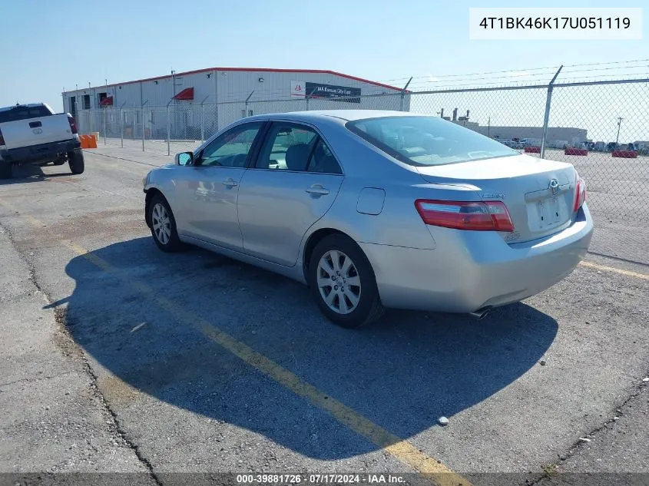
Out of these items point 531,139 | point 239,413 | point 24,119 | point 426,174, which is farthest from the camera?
point 531,139

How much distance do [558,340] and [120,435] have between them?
2985 millimetres

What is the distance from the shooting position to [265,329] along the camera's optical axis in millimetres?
4113

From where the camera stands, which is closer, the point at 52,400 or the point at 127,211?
the point at 52,400

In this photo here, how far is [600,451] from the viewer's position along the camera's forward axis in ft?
8.76

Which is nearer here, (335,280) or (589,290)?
(335,280)

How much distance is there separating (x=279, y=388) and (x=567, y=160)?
63.4 ft

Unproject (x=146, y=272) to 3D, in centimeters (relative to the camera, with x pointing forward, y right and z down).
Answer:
(553, -184, 31)

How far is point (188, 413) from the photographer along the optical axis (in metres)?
3.02

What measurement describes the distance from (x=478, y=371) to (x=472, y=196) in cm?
113

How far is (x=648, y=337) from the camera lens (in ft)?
12.8

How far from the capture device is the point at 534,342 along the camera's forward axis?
12.7 feet

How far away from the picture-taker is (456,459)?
2619 mm

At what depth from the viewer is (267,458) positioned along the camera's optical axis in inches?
103

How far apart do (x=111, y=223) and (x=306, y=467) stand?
20.8 feet

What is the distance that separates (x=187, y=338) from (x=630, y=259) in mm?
4727

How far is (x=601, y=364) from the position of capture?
355 centimetres

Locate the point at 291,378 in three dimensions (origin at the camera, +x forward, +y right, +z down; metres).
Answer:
(3.38, -0.21, 0.86)

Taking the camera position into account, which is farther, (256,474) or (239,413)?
(239,413)

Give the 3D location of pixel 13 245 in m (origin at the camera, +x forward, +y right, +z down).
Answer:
(6.73, -3.90, 0.03)

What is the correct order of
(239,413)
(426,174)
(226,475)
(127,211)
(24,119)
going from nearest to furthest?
(226,475)
(239,413)
(426,174)
(127,211)
(24,119)

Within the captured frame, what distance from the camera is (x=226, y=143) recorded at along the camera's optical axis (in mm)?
5324

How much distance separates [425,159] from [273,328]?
5.59ft
